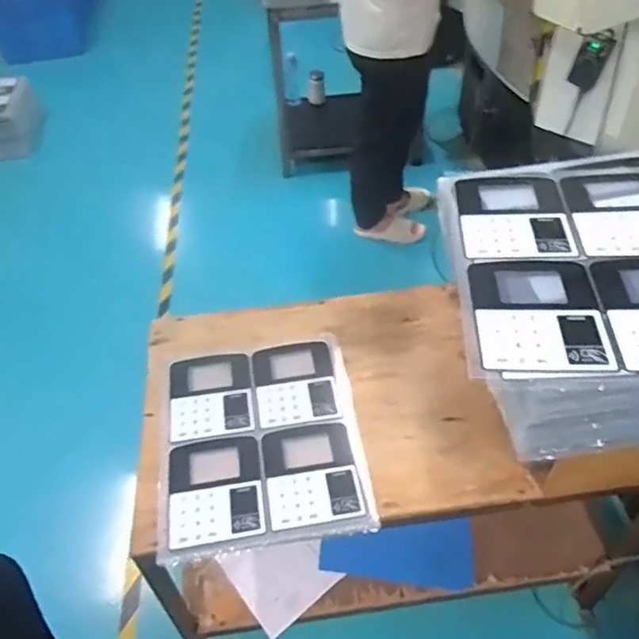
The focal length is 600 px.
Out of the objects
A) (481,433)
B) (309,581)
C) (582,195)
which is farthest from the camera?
(309,581)

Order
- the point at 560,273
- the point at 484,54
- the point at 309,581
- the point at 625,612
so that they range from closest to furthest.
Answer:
the point at 560,273, the point at 309,581, the point at 625,612, the point at 484,54

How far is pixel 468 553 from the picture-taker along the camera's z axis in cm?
118.4

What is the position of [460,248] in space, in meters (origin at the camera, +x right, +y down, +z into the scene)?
(0.189, -0.095, 0.811)

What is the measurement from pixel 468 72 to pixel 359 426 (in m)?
1.900

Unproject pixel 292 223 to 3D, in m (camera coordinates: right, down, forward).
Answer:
(-0.100, -0.361, 2.282)

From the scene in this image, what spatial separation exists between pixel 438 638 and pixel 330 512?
0.577 m

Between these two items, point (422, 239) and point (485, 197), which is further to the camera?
point (422, 239)

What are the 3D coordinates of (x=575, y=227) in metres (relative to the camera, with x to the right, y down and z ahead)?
(0.352, -0.126, 0.831)

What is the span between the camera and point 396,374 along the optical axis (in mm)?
1085

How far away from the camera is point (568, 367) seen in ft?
2.204

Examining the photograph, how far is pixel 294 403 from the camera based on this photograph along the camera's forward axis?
41.38 inches

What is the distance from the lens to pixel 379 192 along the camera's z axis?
2.090 metres

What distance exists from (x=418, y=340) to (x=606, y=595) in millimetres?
776

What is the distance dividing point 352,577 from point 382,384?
40.6cm

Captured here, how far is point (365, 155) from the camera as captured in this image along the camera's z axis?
1995 millimetres

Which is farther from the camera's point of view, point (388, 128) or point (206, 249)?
point (206, 249)

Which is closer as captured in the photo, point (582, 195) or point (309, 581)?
point (582, 195)

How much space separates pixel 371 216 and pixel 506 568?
1.282m

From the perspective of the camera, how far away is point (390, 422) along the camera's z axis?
3.347ft

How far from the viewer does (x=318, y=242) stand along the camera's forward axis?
222.3cm

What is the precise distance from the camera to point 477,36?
6.121 feet

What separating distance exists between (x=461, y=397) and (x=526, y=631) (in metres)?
0.590
